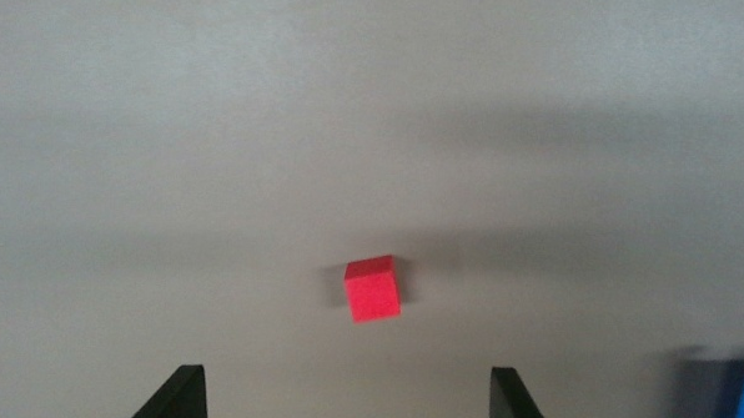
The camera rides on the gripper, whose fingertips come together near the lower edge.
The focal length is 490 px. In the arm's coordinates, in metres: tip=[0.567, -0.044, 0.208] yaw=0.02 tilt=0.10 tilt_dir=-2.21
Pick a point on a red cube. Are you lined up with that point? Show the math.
Red cube: pixel (371, 285)
Spot straight below the gripper: (379, 264)
Error right in the picture ≈ -0.006 m
Error up in the picture ≈ -0.012 m
Picture right, in the arm's axes = (cos(yaw), sin(yaw)) = (cos(0.02), sin(0.02)) = (1.000, 0.020)
Picture up, in the arm's axes = (-sin(yaw), cos(yaw)) = (-0.020, 1.000)
Move = error right · picture right + error up · picture up = -0.006 · (1.000, 0.020) + (-0.012) · (-0.020, 1.000) = (-0.006, -0.012) m
Goal = tip + move = (0.567, -0.044) + (-0.006, -0.012) = (0.561, -0.056) m
Distance to move = √((-0.006)² + (-0.012)²) = 0.013 m
Lined up (within 0.02 m)? 0.013 < 0.02, so yes
